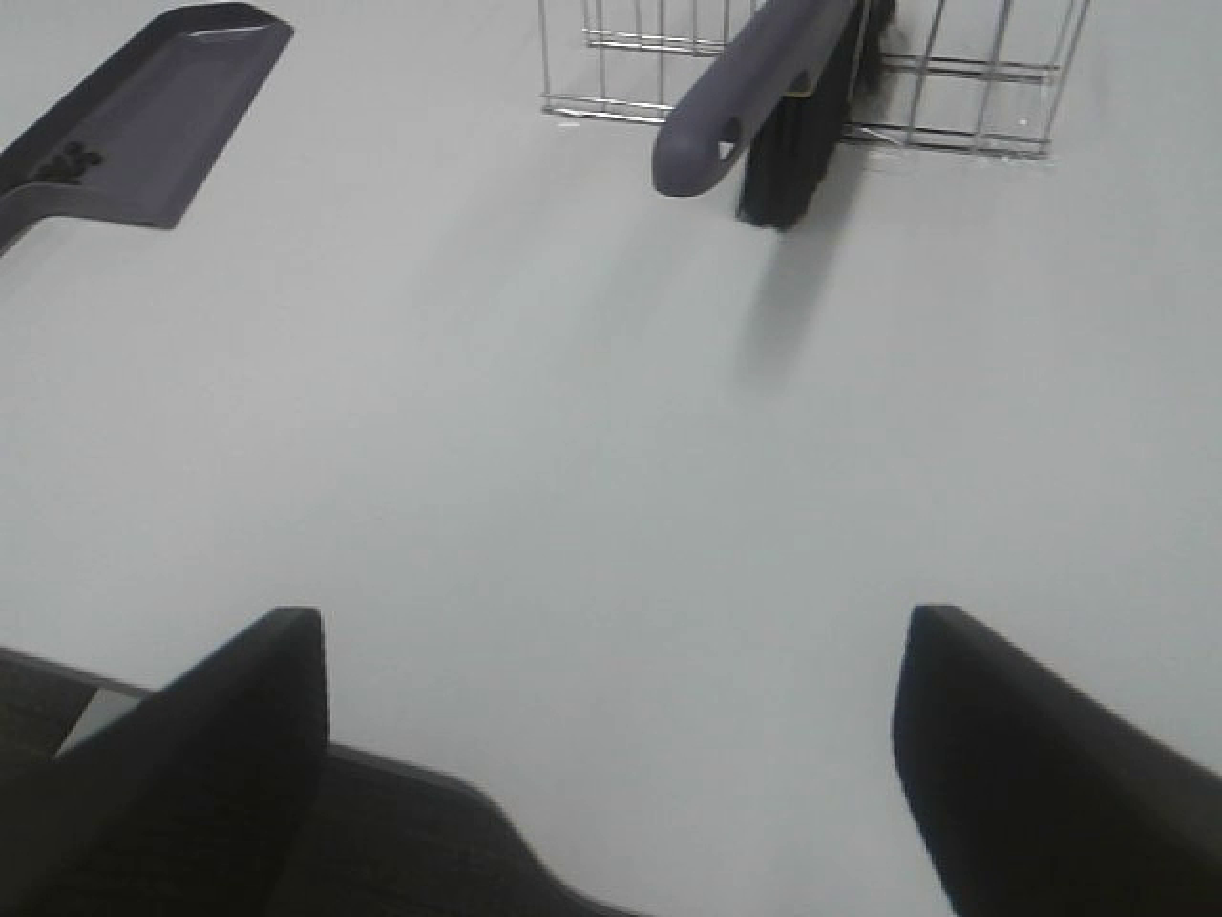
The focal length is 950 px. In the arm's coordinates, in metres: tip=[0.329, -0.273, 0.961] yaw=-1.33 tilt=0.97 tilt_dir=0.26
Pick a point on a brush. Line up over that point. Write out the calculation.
Brush: at (755, 98)
Where the gripper would land: below the picture
Gap right in the picture ≈ 0.056 m
Gap up in the picture ≈ 0.269 m
Picture right, in the arm's axes = (cos(yaw), sin(yaw)) = (cos(-1.33), sin(-1.33)) = (0.238, -0.971)
Picture up, in the arm's axes = (-sin(yaw), cos(yaw)) = (0.971, 0.238)
Move = gap right × picture right + gap up × picture up = 0.056 × (0.238, -0.971) + 0.269 × (0.971, 0.238) = (0.275, 0.010) m
Goal = tip + move = (0.329, -0.273) + (0.275, 0.010) = (0.604, -0.263) m
Length of the move = √(0.275² + 0.010²) = 0.275 m
Lined up already (within 0.02 m)? 0.275 ≥ 0.02, so no
